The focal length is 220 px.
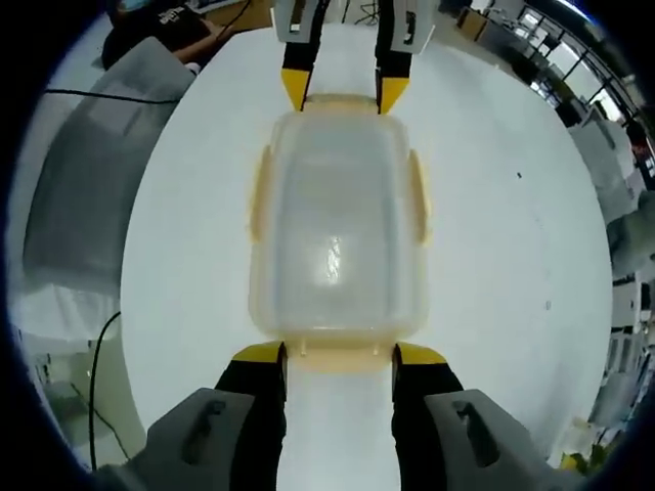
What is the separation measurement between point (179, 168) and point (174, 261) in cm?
12.8

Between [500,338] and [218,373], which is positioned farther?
[500,338]

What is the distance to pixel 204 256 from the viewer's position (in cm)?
20.0

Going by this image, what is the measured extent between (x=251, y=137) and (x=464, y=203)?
0.278 metres

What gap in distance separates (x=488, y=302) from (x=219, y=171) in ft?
1.171

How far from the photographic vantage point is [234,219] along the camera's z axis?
0.210 meters

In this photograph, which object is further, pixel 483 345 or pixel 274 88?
pixel 274 88

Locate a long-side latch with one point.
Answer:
[260,194]

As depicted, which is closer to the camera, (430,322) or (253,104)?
(430,322)

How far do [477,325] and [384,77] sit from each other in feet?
0.859

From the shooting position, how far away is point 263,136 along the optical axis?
9.24 inches

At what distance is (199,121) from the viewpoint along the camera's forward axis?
240 mm

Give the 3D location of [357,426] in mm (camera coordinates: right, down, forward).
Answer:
(23, 185, 170)

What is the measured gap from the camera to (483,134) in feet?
0.868

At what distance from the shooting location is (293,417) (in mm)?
169

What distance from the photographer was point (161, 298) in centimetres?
18.5

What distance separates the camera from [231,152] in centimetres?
22.8

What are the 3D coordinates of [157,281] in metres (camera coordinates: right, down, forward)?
(-0.210, 0.038, 0.189)
